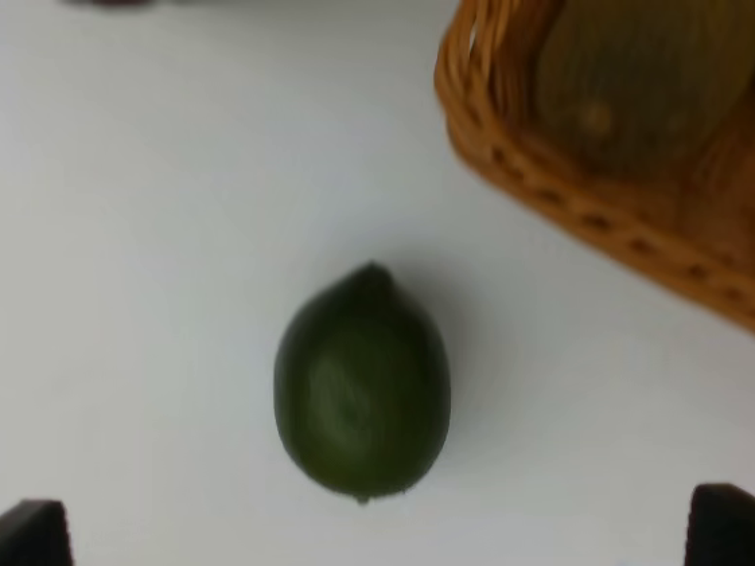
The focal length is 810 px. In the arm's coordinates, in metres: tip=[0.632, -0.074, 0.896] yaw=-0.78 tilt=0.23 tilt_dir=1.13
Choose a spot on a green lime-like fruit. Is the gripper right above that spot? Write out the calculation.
Green lime-like fruit: pixel (364, 383)
Going straight down, the gripper lands at: (394, 371)
Error right in the image ≈ -0.009 m
Error up in the image ≈ -0.003 m
Image right, in the arm's axes = (cos(yaw), sin(yaw)) = (cos(-0.78), sin(-0.78)) = (0.711, -0.703)
Image up, in the arm's axes = (-sin(yaw), cos(yaw)) = (0.703, 0.711)
Move = error right × image right + error up × image up = -0.009 × (0.711, -0.703) + (-0.003) × (0.703, 0.711) = (-0.009, 0.004) m
New position = tip + move = (0.632, -0.074) + (-0.009, 0.004) = (0.623, -0.070) m
Length of the move = √((-0.009)² + 0.004²) = 0.010 m
Lined up (within 0.02 m)? 0.010 < 0.02, so yes
